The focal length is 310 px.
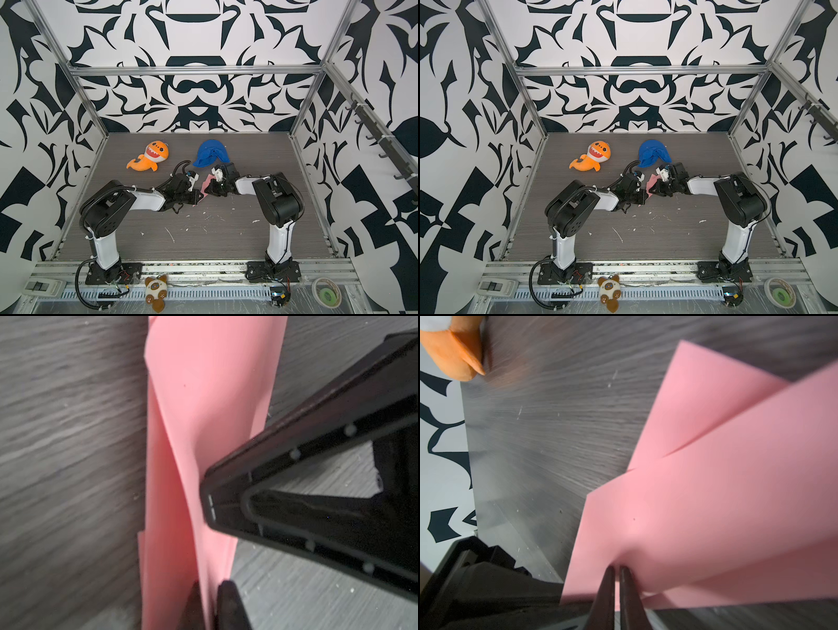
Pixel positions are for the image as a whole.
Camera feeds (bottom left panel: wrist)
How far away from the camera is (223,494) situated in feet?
0.31

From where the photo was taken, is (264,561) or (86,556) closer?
(86,556)

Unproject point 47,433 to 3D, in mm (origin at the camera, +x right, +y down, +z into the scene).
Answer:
(-44, -10, 82)

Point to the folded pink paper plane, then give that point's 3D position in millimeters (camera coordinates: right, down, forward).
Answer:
[217, 352], at (3, -41, 107)

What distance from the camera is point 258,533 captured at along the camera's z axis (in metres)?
0.09

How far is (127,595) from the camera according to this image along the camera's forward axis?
9.3 centimetres

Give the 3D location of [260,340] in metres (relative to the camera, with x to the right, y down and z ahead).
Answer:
(0.021, -0.050, 0.118)

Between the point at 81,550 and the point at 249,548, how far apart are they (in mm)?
58

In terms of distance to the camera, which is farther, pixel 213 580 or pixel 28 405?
pixel 213 580

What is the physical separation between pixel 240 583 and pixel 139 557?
0.129 ft

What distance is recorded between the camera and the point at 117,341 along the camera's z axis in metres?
0.09

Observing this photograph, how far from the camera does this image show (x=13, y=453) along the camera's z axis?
0.08m

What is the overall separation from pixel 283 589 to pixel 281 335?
96mm

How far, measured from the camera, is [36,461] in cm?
8.1

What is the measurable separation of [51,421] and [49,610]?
0.148 feet

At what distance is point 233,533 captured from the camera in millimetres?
96

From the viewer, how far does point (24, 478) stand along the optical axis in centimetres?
7.9
